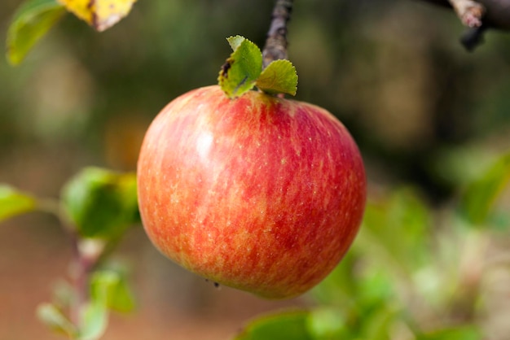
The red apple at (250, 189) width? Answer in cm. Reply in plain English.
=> About 7.8 centimeters, judging by the image.
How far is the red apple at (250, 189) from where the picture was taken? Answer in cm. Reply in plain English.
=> Roughly 30.8 centimeters from the viewpoint.
